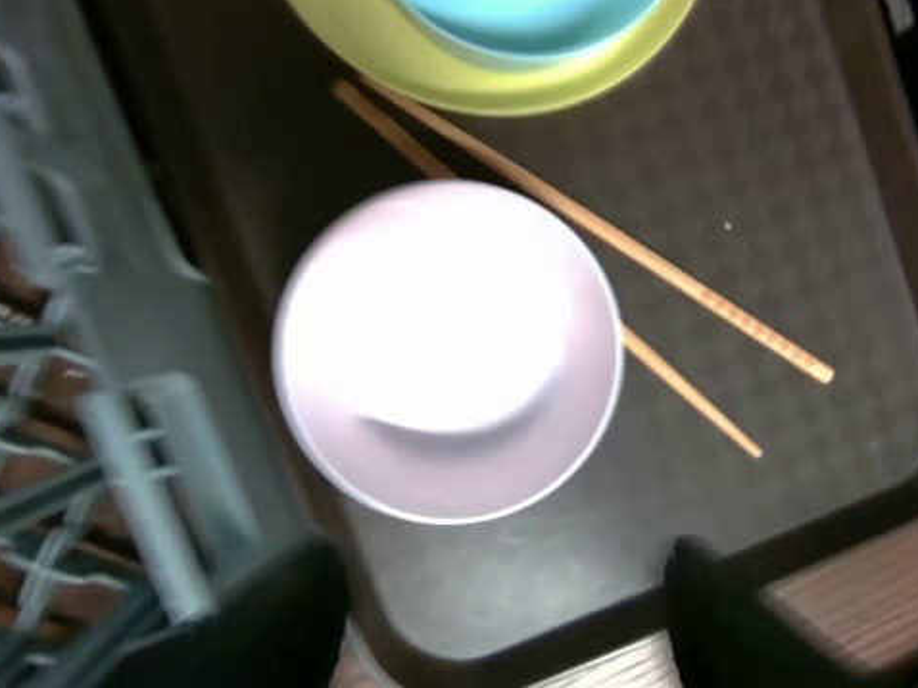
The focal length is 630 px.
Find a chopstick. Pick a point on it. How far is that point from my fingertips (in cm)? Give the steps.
Where the fingertips would meet: at (496, 563), depth ≈ 9.5 cm
Chopstick: at (504, 166), depth ≈ 26.2 cm
Ahead = object depth − fingertip depth = 26.2 − 9.5 = 16.7 cm
Right of the fingertips ≈ 0.2 cm
Down from the fingertips ≈ -10.8 cm
Total distance = √(ahead² + right² + down²) = √(16.7² + 0.2² + (-10.8)²) = 19.9 cm
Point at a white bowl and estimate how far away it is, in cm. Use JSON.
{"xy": [448, 358], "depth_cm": 26.3}
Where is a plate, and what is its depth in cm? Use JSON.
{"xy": [363, 25], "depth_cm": 24.8}
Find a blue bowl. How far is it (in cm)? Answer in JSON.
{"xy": [507, 31], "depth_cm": 25.7}
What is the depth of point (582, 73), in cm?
25.4
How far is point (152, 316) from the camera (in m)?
0.193
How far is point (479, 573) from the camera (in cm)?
27.0
